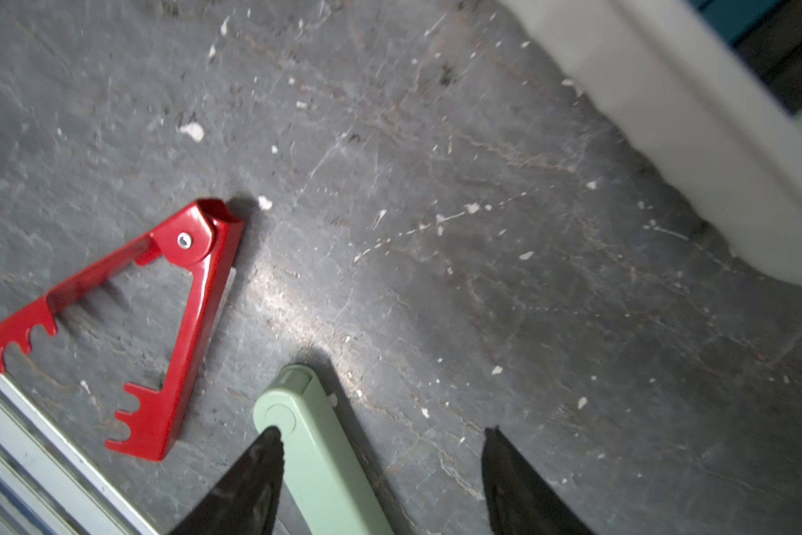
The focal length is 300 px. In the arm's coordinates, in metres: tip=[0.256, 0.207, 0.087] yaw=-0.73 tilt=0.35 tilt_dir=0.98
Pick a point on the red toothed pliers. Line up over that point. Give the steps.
Red toothed pliers: at (184, 343)
Where the gripper would land: (395, 348)
Error right in the picture ≈ -0.111 m
Error up in the picture ≈ 0.005 m
Picture right, in the arm's axes = (cos(yaw), sin(yaw)) = (cos(-0.73), sin(-0.73)) = (0.745, -0.667)
Picture up, in the arm's axes = (-sin(yaw), cos(yaw)) = (0.667, 0.745)
Move = error right × picture right + error up × picture up = -0.111 × (0.745, -0.667) + 0.005 × (0.667, 0.745) = (-0.079, 0.078) m
Goal = tip + move = (0.256, 0.207) + (-0.079, 0.078) = (0.177, 0.285) m
Length of the move = √((-0.079)² + 0.078²) = 0.111 m
Lined up already (within 0.02 m)? 0.111 ≥ 0.02, so no
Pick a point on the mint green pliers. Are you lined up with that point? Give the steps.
Mint green pliers: at (317, 457)
Where the gripper would land: (395, 348)
Error right in the picture ≈ -0.039 m
Error up in the picture ≈ -0.047 m
Picture right, in the arm's axes = (cos(yaw), sin(yaw)) = (cos(-0.73), sin(-0.73)) = (0.745, -0.667)
Picture up, in the arm's axes = (-sin(yaw), cos(yaw)) = (0.667, 0.745)
Move = error right × picture right + error up × picture up = -0.039 × (0.745, -0.667) + (-0.047) × (0.667, 0.745) = (-0.060, -0.009) m
Goal = tip + move = (0.256, 0.207) + (-0.060, -0.009) = (0.196, 0.198) m
Length of the move = √((-0.060)² + (-0.009)²) = 0.061 m
Lined up (within 0.02 m)? 0.061 ≥ 0.02, so no
